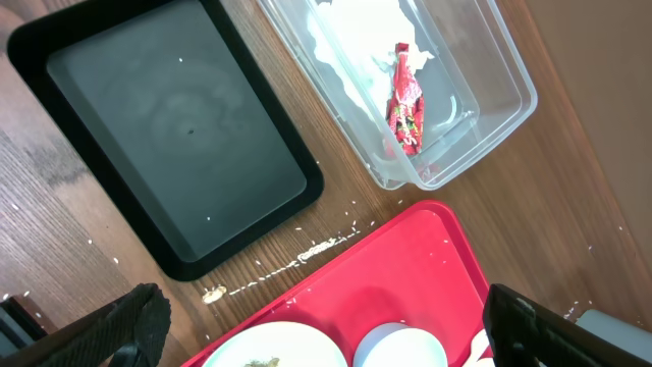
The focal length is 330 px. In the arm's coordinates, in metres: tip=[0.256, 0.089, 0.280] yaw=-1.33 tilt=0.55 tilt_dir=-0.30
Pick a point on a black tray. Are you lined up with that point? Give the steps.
Black tray: at (164, 107)
Going straight down, the gripper lands at: (247, 214)
Offset right in the image ≈ -0.088 m
Offset up in the image ≈ 0.114 m
Image right, in the arm's axes = (cos(yaw), sin(yaw)) = (cos(-1.33), sin(-1.33)) = (0.238, -0.971)
Image up, in the arm's axes = (-sin(yaw), cos(yaw)) = (0.971, 0.238)
Move = offset right * image right + offset up * image up = -0.088 * (0.238, -0.971) + 0.114 * (0.971, 0.238) = (0.090, 0.113) m
Target = tip + move = (0.256, 0.089) + (0.090, 0.113) = (0.346, 0.202) m
Length of the move = sqrt(0.090^2 + 0.113^2) = 0.144 m
Lined up (within 0.02 m)? 0.144 >= 0.02, so no
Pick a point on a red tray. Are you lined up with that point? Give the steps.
Red tray: at (405, 278)
Going straight down, the gripper lands at: (247, 214)
Offset right in the image ≈ 0.205 m
Offset up in the image ≈ -0.087 m
Image right, in the arm's axes = (cos(yaw), sin(yaw)) = (cos(-1.33), sin(-1.33)) = (0.238, -0.971)
Image up, in the arm's axes = (-sin(yaw), cos(yaw)) = (0.971, 0.238)
Move = offset right * image right + offset up * image up = 0.205 * (0.238, -0.971) + (-0.087) * (0.971, 0.238) = (-0.036, -0.220) m
Target = tip + move = (0.256, 0.089) + (-0.036, -0.220) = (0.220, -0.131) m
Length of the move = sqrt((-0.036)^2 + (-0.220)^2) = 0.223 m
Lined up (within 0.02 m)? 0.223 >= 0.02, so no
